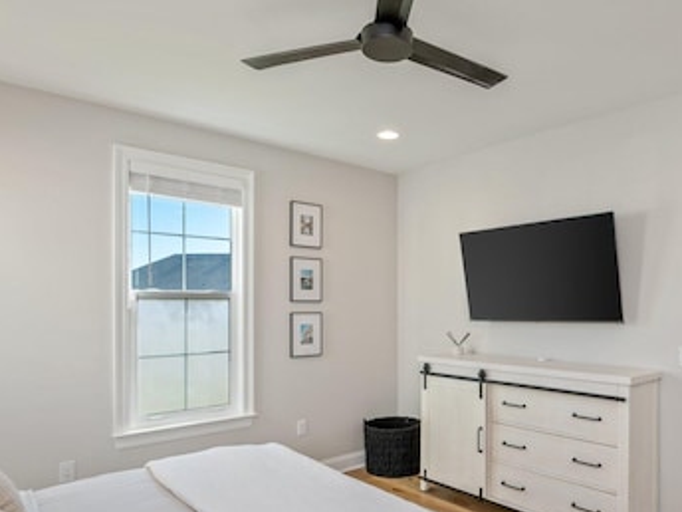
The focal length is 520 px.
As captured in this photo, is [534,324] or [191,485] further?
[534,324]

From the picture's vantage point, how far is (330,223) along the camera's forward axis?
14.1 feet

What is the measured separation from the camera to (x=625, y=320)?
2913mm

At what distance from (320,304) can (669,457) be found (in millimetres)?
2644

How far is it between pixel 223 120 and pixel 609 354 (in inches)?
112

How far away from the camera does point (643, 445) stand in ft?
8.30

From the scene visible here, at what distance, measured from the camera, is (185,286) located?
3.66 meters

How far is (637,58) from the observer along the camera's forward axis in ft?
8.02

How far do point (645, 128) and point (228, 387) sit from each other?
10.5ft

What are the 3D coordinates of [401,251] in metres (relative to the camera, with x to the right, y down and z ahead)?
(0.57, -0.02, 4.62)

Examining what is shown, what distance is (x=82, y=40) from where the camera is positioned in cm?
262

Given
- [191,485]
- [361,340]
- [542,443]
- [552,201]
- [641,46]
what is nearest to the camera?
[191,485]

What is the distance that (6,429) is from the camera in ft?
9.69

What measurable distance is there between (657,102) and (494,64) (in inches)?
43.0

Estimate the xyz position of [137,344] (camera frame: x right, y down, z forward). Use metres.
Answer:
(-1.26, 0.58, 3.45)

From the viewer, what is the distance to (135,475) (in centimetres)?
222

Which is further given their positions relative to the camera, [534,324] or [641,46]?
[534,324]

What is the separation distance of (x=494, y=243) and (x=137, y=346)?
2.48 meters

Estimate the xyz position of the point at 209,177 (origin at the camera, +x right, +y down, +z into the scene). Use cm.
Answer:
(-87, -51, 376)

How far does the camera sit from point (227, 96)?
3.13 meters

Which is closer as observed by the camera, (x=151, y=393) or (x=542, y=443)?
(x=542, y=443)

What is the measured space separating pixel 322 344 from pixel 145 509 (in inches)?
94.1

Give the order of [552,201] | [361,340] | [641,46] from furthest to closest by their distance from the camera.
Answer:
1. [361,340]
2. [552,201]
3. [641,46]
